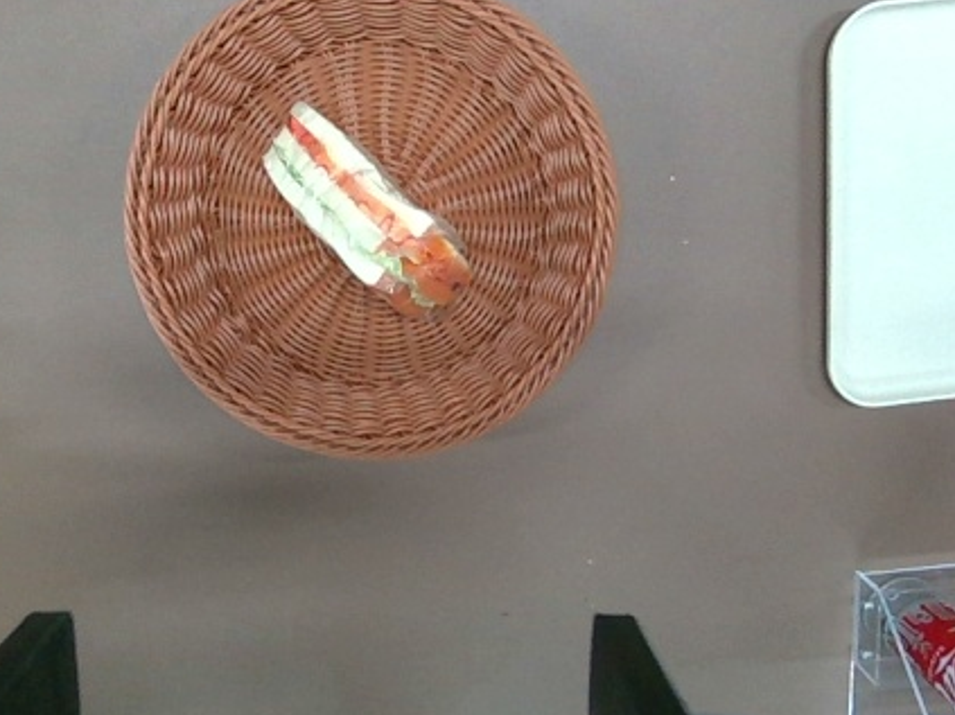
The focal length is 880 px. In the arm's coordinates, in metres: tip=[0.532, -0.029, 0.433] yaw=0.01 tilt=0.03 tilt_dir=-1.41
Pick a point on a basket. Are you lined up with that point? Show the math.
Basket: pixel (461, 100)
Where the gripper would land: (380, 302)
Error right in the picture ≈ 0.052 m
Error up in the picture ≈ 0.128 m
Picture right, in the arm's axes = (cos(yaw), sin(yaw)) = (cos(0.01), sin(0.01)) = (1.000, 0.010)
Picture up, in the arm's axes = (-sin(yaw), cos(yaw)) = (-0.010, 1.000)
Move = error right * picture right + error up * picture up = 0.052 * (1.000, 0.010) + 0.128 * (-0.010, 1.000) = (0.051, 0.129) m
Target = tip + move = (0.532, -0.029) + (0.051, 0.129) = (0.583, 0.100) m
Distance to move = sqrt(0.051^2 + 0.129^2) = 0.139 m
Lined up (within 0.02 m)? 0.139 >= 0.02, so no
